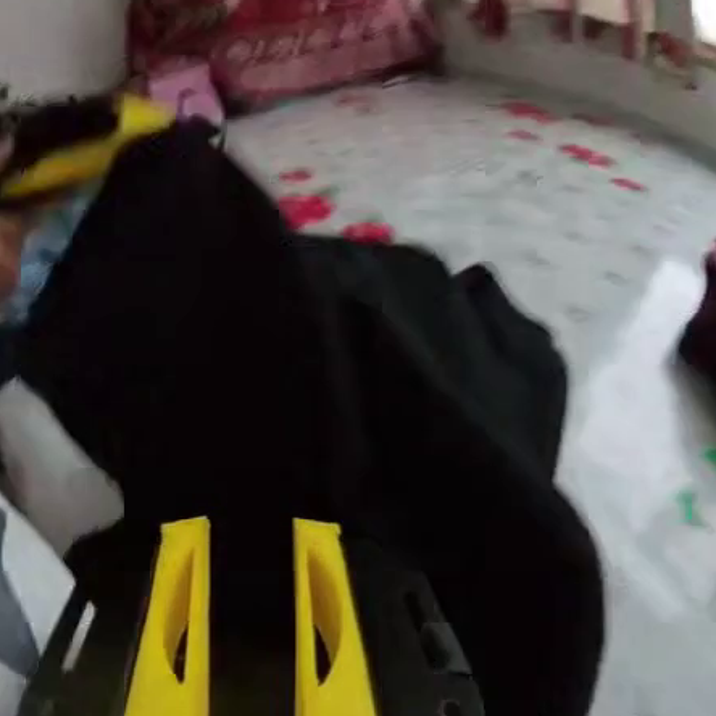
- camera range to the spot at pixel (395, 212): 68 centimeters.
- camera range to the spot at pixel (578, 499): 31 centimeters.
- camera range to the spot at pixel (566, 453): 34 centimeters.
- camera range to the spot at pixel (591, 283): 55 centimeters.
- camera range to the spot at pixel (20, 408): 41 centimeters.
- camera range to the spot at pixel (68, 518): 30 centimeters.
